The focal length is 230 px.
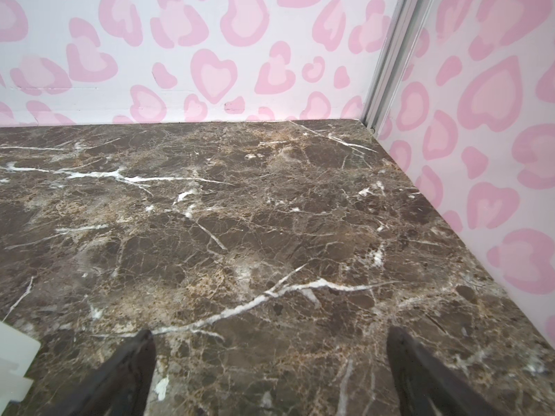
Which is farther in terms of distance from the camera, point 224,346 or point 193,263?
point 193,263

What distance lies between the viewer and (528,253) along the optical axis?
252mm

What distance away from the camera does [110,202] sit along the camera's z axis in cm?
24.9

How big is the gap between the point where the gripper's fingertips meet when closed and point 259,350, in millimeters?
88

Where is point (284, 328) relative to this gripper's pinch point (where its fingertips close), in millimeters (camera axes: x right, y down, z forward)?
(9, 36, 87)

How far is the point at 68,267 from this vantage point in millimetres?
197

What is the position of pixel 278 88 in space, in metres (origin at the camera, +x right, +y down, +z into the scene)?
(0.001, -0.195, 0.410)

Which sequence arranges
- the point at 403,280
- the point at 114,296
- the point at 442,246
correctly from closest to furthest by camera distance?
1. the point at 114,296
2. the point at 403,280
3. the point at 442,246

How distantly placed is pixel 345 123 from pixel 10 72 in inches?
20.27

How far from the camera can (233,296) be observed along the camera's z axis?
19.3cm

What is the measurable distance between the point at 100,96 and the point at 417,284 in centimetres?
49.2

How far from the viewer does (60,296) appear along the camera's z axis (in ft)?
0.590

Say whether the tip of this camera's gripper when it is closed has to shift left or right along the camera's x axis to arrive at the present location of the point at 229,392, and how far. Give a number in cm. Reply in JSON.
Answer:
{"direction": "left", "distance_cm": 2.7}

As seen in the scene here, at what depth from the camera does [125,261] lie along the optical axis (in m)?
0.204

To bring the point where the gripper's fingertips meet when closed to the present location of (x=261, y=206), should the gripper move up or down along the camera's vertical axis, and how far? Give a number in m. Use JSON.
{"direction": "up", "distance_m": 0.052}

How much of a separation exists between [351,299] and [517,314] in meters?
0.141

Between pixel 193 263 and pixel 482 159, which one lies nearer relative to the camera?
pixel 193 263

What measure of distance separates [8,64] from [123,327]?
0.408m

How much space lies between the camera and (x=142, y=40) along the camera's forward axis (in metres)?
0.331

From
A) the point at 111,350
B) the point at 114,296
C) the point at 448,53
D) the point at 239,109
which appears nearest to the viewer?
the point at 111,350

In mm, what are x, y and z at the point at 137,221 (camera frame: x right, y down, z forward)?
(-144, 13, 236)

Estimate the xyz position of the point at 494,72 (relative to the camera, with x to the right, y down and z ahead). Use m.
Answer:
(0.244, -0.143, 0.272)

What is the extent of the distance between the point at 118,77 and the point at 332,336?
43.7 cm

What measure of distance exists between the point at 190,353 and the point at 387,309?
6.19 inches

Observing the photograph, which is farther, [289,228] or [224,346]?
[289,228]

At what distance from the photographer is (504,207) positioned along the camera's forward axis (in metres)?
0.271

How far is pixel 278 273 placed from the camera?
211 millimetres
